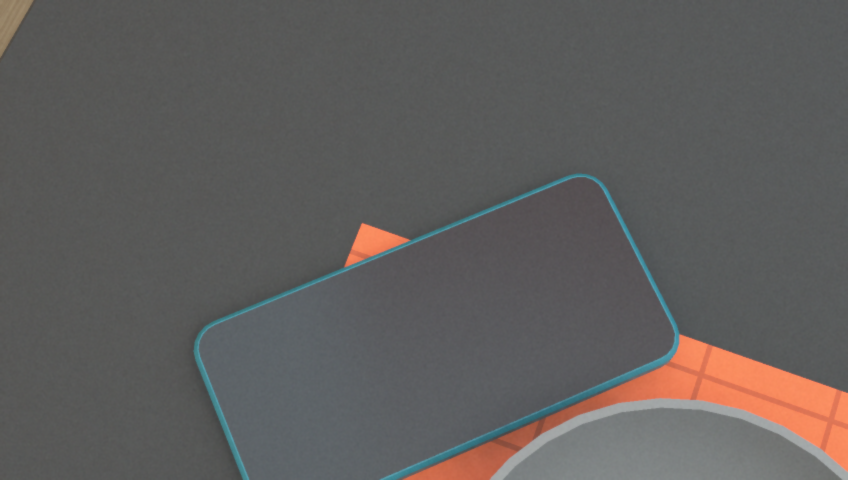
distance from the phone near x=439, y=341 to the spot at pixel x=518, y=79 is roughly 11.0 cm
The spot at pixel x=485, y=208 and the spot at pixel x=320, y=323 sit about 7.6 cm from each other.
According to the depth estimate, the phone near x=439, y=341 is 52.8 cm from the camera.
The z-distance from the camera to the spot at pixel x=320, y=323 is 53.0 cm.
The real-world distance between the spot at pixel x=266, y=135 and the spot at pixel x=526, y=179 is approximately 9.8 cm.
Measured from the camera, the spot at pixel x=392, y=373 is 52.4 cm away.
